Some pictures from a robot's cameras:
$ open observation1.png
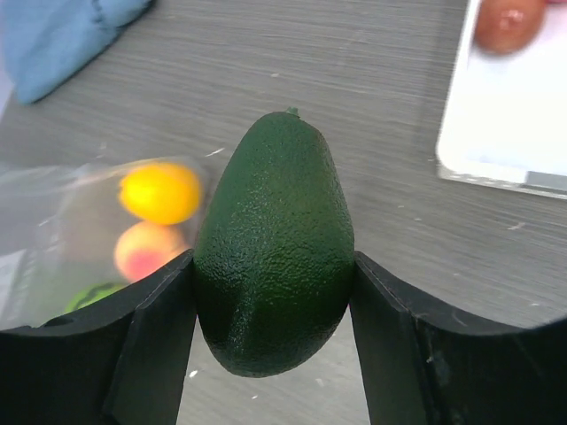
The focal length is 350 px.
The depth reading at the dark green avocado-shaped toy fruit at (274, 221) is 4in.
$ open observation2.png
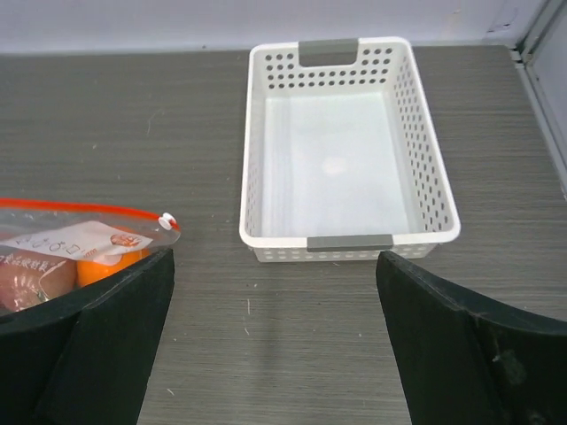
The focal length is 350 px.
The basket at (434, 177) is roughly 8in across.
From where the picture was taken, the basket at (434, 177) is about 14in away.
